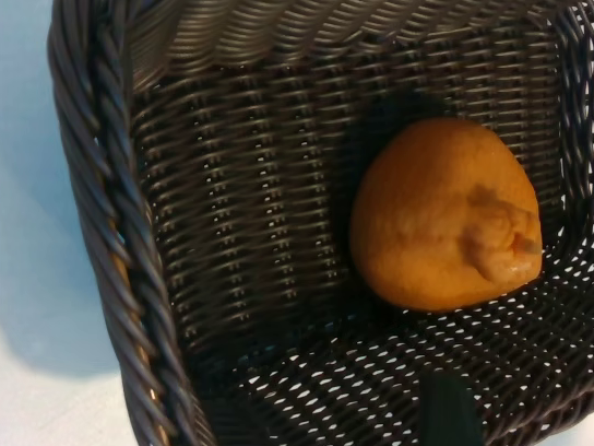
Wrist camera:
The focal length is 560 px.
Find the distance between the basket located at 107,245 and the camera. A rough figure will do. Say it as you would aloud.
one hundred millimetres
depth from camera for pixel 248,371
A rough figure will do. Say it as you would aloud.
one hundred sixty-four millimetres
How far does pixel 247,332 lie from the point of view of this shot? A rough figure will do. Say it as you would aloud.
one hundred sixty-two millimetres
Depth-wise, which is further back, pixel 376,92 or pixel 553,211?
pixel 553,211
